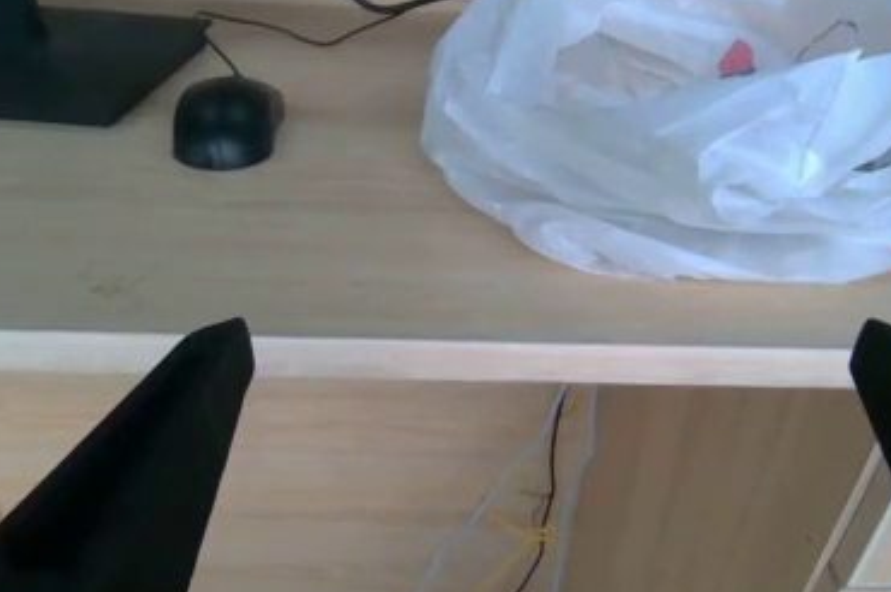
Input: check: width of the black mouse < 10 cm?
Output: yes
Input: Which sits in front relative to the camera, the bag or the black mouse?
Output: The bag, by the look of it.
